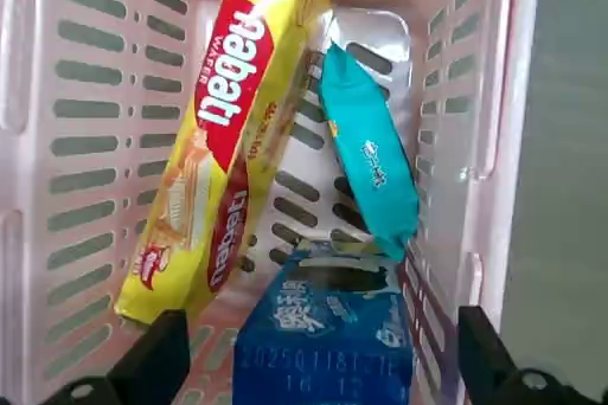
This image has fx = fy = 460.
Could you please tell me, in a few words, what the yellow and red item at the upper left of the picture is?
A Nabati wafer packet
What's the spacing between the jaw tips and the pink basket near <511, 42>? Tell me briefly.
It's 11.2 centimeters.
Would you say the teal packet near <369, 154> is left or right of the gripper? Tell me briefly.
Going by the photo, right.
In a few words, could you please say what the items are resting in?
A pink plastic basket
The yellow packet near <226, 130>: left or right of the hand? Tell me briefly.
Pretty sure it's left.
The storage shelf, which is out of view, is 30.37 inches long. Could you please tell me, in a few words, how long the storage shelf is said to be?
30.37 inches
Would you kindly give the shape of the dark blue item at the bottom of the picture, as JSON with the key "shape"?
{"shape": "rectangular box"}
